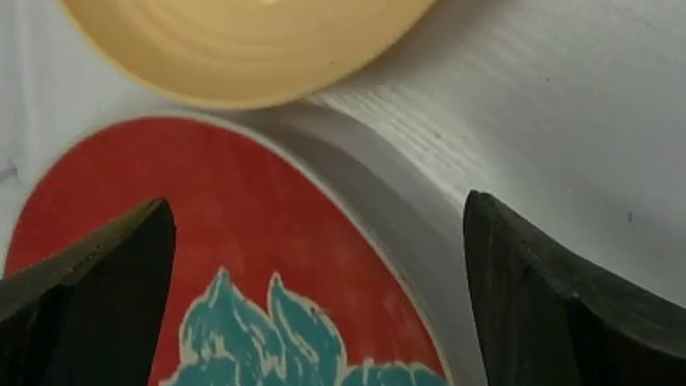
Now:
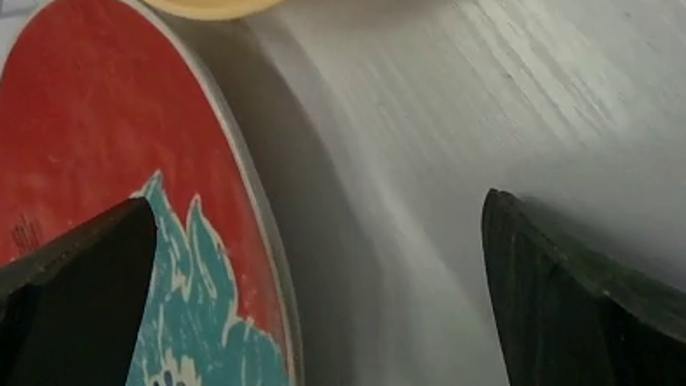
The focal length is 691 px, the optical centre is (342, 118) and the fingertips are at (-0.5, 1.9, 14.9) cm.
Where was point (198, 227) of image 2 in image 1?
[283, 303]
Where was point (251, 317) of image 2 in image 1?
[368, 358]
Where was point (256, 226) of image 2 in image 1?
[358, 264]
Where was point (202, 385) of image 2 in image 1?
out of view
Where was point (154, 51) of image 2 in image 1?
[209, 153]
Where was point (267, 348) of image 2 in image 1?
[396, 376]
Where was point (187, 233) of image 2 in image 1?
[270, 314]
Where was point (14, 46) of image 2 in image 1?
[29, 200]
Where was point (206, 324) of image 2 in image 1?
out of view
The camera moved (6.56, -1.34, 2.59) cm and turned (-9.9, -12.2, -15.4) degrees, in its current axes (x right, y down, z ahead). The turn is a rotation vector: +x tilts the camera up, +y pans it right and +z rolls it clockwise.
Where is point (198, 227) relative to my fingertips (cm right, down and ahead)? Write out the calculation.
Same point in image 1: (283, 303)
Lens distortion: small
With the camera's turn undone = (283, 303) rotated by (9.9, 12.2, 15.4) degrees = (399, 178)
Disparity in x = 399 - 198 = 201 px
Pixels from centre = 399 - 342 = 57 px
Depth = (focal length × move right - pixels from centre × move ahead) / disparity = (691 × 6.56 - 57 × 2.59) / 201 = (4532.96 - 147.63) / 201 = 4385.33 / 201 = 21.8 cm
Right of the camera = (x - centre x) × depth / focal length = (198 - 342) × 21.8 / 691 = -4.5 cm
Down from the camera = (y - centre y) × depth / focal length = (227 - 118) × 21.8 / 691 = 3.4 cm
From the fingertips = (right, down, depth) - fingertips = (-4.5, 3.4, 21.8) - (-0.5, 1.9, 14.9) = (-4.0, 1.5, 6.9) cm
Between the fingers? no
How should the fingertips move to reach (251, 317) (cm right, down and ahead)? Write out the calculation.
Same point in image 1: (368, 358)
Lens distortion: small
With the camera's turn undone = (368, 358) rotated by (9.9, 12.2, 15.4) degrees = (464, 253)
Disparity in x = 464 - 251 = 213 px
Pixels from centre = 464 - 342 = 122 px
Depth = (focal length × move right - pixels from centre × move ahead) / disparity = (691 × 6.56 - 122 × 2.59) / 213 = (4532.96 - 315.98) / 213 = 4216.98 / 213 = 19.8 cm
Right of the camera = (x - centre x) × depth / focal length = (251 - 342) × 19.8 / 691 = -2.6 cm
Down from the camera = (y - centre y) × depth / focal length = (317 - 118) × 19.8 / 691 = 5.7 cm
From the fingertips = (right, down, depth) - fingertips = (-2.6, 5.7, 19.8) - (-0.5, 1.9, 14.9) = (-2.1, 3.8, 4.9) cm
Between the fingers? no
